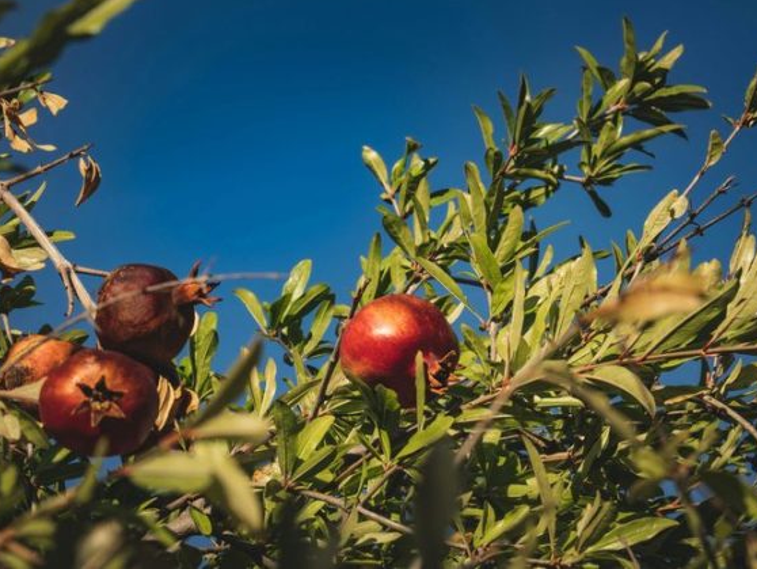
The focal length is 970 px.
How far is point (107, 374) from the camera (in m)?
0.619
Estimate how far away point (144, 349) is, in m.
0.683
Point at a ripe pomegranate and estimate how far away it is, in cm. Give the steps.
Position in the image: (148, 311)
Endpoints: (96, 327), (216, 285)
Span in pixels = sqrt((216 - 96)**2 + (327 - 285)**2) = 127 px
Physical span ~ 8.9 cm
Distance = focal length * physical span / span in pixels = 970 * 8.9 / 127 = 68.0 cm
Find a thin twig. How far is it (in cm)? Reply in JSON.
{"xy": [29, 224], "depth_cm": 71.2}
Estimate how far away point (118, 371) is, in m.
0.623
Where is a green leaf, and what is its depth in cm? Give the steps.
Position in the image: (543, 489)
Endpoints: (528, 437), (555, 547)
Span in pixels = sqrt((555 - 528)**2 + (547 - 437)**2) = 113 px
Physical span ~ 6.9 cm
Distance = focal length * physical span / span in pixels = 970 * 6.9 / 113 = 59.2 cm
